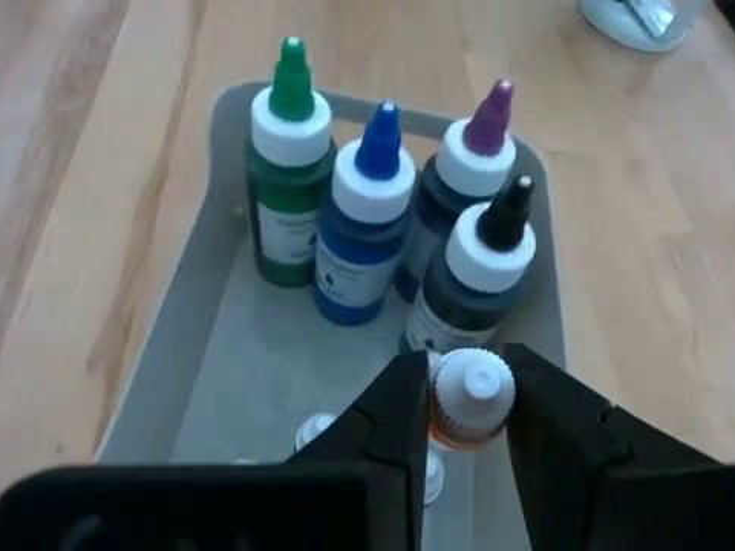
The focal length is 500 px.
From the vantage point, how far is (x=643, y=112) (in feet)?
1.209

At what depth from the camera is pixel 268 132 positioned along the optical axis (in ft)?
0.558

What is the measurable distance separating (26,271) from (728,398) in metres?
0.351

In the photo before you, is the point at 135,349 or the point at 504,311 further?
the point at 135,349

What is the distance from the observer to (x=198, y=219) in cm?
19.9

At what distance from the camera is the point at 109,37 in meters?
0.329

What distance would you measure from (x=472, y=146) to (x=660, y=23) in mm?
362

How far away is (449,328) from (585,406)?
109mm

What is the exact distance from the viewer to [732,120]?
0.381 m

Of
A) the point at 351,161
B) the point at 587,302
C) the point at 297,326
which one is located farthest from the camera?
the point at 587,302

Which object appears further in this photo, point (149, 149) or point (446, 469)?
point (149, 149)

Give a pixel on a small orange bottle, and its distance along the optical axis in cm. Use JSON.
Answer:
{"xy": [470, 397], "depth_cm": 7.9}

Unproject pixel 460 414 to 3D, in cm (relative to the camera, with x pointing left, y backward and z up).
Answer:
(-1.5, -7.9, -2.2)

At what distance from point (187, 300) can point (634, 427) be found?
17.1cm

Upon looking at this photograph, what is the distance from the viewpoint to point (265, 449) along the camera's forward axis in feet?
0.679

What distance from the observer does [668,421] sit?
235 millimetres

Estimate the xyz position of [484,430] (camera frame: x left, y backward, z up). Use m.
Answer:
(-0.019, -0.080, -0.026)

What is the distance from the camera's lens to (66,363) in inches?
8.60
